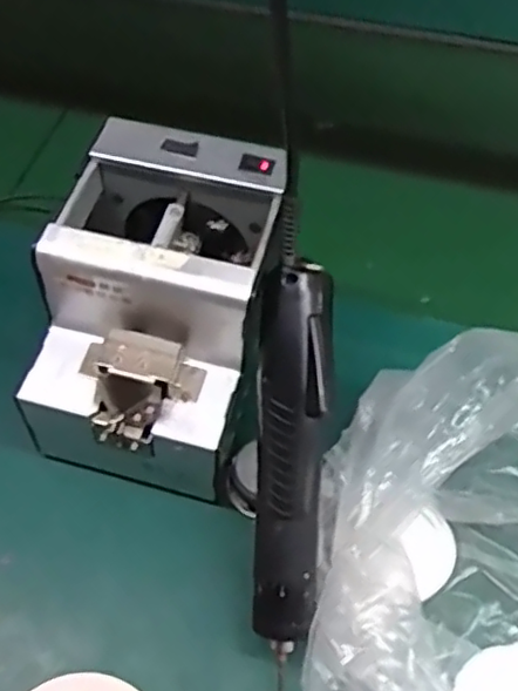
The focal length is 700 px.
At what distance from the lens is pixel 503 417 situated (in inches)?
11.41

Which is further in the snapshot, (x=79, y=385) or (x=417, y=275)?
(x=417, y=275)

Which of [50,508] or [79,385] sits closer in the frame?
[79,385]

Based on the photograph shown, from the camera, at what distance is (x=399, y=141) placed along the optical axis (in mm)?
760

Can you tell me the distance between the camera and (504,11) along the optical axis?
0.84 meters

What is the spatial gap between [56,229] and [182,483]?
0.567 feet

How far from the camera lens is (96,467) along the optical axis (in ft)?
1.46

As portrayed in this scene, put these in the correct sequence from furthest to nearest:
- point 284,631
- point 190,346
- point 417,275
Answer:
point 417,275
point 190,346
point 284,631

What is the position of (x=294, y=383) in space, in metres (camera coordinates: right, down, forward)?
(0.018, 0.020, 0.375)

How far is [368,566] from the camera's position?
0.35 metres

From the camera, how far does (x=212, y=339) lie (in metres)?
0.42

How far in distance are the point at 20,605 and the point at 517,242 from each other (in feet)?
1.58

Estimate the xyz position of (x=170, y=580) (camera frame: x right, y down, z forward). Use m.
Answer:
(-0.055, 0.144, 0.427)

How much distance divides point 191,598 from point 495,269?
36.7 cm

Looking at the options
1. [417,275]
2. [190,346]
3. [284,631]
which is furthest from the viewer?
[417,275]

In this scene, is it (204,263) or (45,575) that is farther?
(45,575)

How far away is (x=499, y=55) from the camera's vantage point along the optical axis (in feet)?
2.39

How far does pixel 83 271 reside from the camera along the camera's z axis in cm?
38.3

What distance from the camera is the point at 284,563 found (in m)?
0.37

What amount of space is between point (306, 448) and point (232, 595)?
11.5cm

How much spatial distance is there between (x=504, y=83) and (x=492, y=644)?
1.845ft

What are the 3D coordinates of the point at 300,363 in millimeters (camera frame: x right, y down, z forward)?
(21, 10, 375)

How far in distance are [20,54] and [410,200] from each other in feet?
2.10
